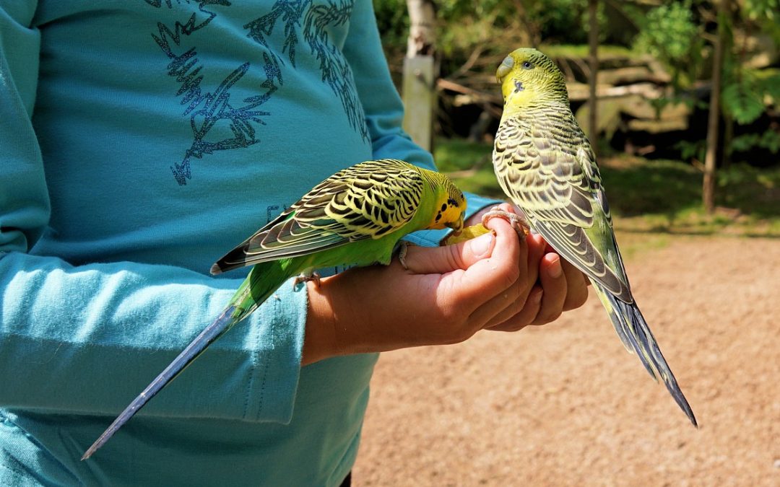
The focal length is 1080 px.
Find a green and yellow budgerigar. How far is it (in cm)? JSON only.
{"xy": [322, 243], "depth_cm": 39.0}
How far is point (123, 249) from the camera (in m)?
0.380
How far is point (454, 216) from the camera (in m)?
0.456
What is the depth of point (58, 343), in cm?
34.2
